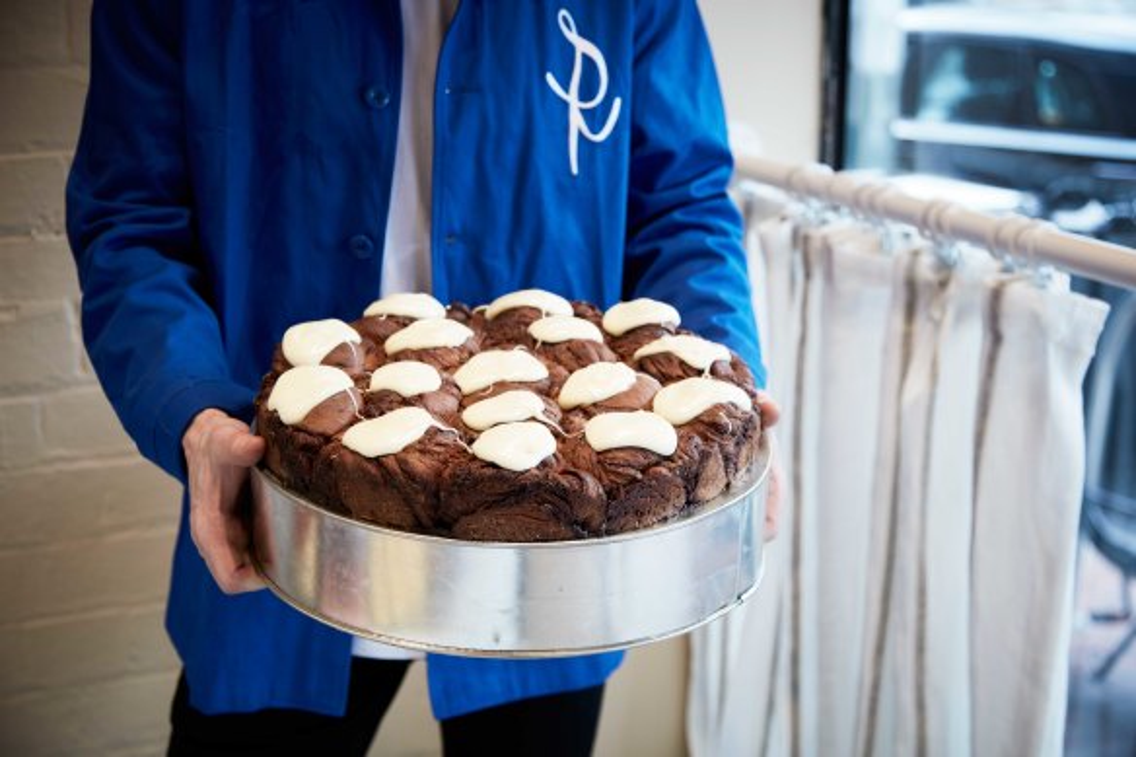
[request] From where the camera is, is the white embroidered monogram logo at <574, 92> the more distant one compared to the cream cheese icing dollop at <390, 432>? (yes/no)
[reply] Yes
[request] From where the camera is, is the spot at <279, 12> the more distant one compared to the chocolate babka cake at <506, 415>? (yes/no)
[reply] Yes
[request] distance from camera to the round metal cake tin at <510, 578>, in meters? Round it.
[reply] Approx. 1.40m
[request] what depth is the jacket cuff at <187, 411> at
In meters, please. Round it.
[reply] Approx. 1.58m
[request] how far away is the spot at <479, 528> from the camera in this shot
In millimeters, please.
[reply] Approx. 1410mm
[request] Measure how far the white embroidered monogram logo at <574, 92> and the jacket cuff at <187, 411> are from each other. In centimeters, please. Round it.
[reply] Approx. 48cm
